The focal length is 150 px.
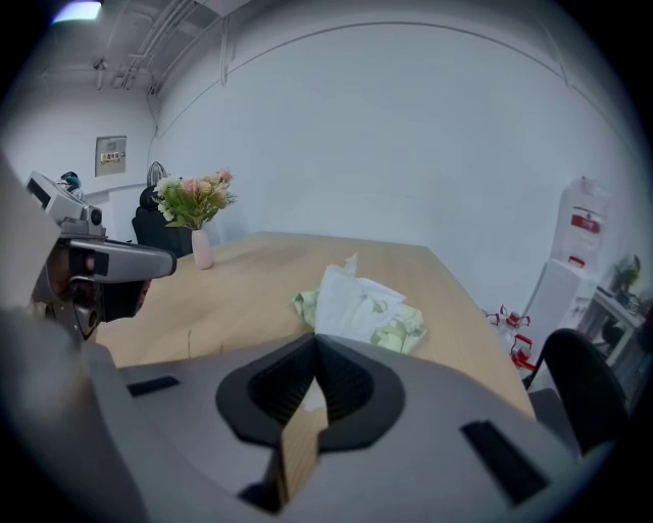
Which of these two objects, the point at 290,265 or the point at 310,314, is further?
the point at 290,265

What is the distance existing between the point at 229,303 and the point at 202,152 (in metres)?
1.571

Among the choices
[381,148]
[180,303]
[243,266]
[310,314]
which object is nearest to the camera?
[310,314]

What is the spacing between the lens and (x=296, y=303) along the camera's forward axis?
0.799 feet

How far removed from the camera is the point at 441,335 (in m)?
0.206

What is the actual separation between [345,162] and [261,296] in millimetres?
727

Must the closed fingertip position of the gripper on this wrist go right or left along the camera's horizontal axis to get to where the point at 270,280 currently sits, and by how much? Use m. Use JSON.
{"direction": "left", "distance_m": 0.120}

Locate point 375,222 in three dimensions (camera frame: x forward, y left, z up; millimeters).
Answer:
(733, -279, 194)

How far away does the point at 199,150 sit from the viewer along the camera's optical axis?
1.026 meters

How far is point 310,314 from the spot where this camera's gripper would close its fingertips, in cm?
11.7

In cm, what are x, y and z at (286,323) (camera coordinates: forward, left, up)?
(25.0, 5.9, -10.7)

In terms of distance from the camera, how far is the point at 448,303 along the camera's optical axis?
27.8 centimetres

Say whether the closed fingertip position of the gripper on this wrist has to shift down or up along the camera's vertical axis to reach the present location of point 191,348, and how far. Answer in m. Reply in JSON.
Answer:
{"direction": "down", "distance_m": 0.084}

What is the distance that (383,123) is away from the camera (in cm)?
55.5

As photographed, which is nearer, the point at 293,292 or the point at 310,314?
the point at 310,314

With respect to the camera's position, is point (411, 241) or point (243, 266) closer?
point (243, 266)

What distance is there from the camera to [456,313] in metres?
0.250

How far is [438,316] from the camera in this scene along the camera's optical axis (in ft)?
0.816

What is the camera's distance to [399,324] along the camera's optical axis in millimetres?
167

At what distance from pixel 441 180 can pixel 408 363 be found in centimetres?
82.0

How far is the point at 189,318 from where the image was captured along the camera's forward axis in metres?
0.237

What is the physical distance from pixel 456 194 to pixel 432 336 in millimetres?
704

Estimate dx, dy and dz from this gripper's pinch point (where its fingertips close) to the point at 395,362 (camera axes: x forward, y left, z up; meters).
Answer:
(-0.040, -0.046, 0.001)

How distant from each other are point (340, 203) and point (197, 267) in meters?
0.691

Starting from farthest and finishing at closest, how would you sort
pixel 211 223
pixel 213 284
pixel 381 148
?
pixel 211 223 → pixel 381 148 → pixel 213 284

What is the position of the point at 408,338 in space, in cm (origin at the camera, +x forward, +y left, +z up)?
(17.0, -11.4, -10.0)

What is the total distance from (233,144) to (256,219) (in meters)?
0.612
